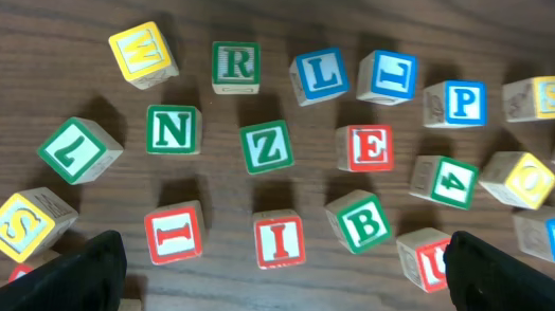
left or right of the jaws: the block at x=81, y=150 left
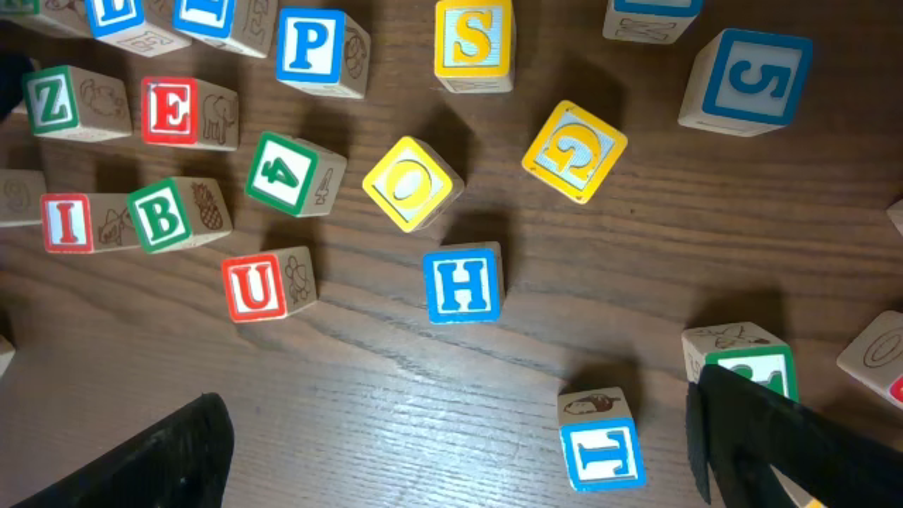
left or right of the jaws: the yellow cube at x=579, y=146 right
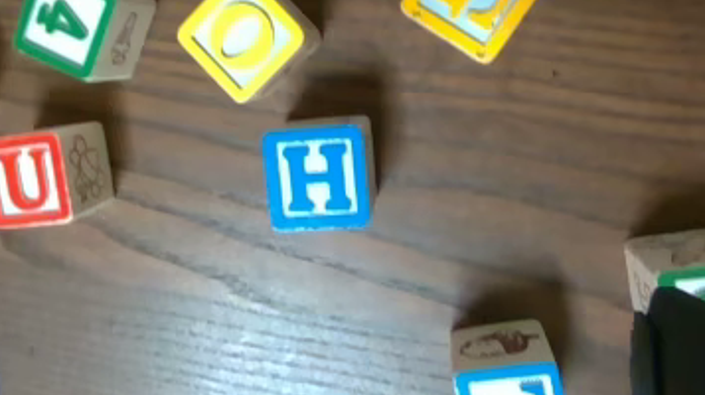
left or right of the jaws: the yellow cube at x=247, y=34 left
